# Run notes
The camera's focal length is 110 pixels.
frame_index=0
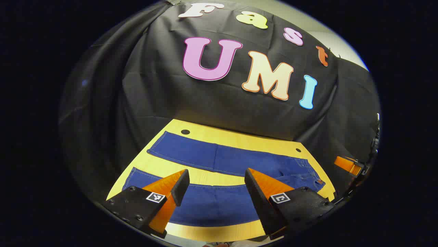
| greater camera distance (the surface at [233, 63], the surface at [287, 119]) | the surface at [287, 119] |
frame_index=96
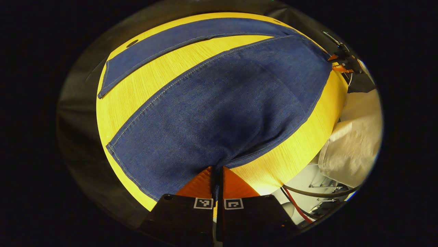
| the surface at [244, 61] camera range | 0.15 m |
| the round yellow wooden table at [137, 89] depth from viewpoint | 0.14 m |
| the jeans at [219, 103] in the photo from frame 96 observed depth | 0.14 m |
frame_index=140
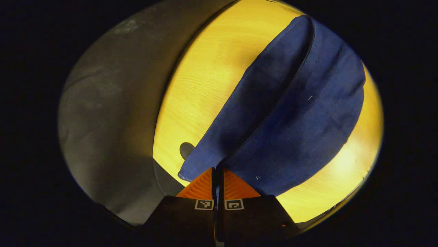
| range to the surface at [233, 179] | 0.10 m |
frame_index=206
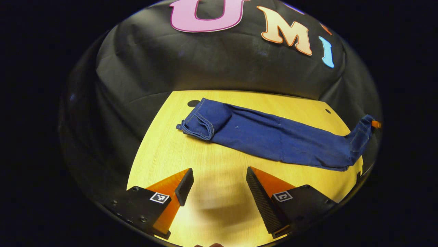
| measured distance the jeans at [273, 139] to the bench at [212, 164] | 0.16 m |
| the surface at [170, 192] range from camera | 0.07 m |
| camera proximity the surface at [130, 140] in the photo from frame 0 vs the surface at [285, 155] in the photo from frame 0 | the surface at [285, 155] in the photo from frame 0 |
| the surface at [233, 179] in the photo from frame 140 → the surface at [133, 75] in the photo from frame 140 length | 0.20 m |
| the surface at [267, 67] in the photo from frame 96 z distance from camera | 0.15 m |
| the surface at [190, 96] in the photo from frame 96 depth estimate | 0.14 m |
